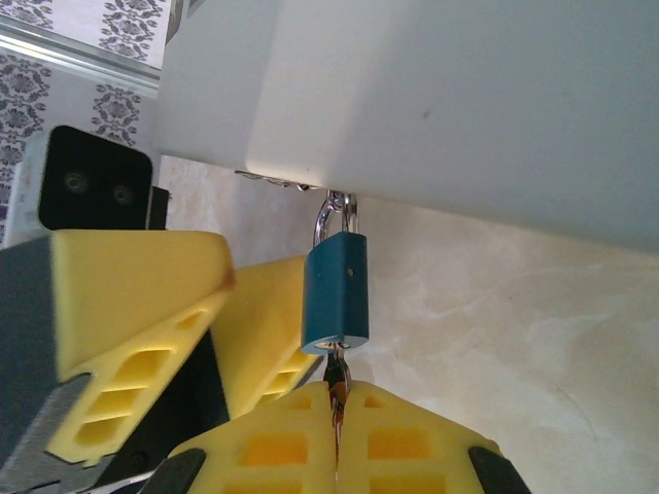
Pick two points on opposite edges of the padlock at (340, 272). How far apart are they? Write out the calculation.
True size ≈ 1.5 cm
Opposite edges: (305, 272), (367, 272)
Size in pixels = 367 − 305 = 62 px
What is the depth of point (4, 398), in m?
0.085
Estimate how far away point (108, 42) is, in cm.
64.9
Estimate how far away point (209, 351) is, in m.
0.146
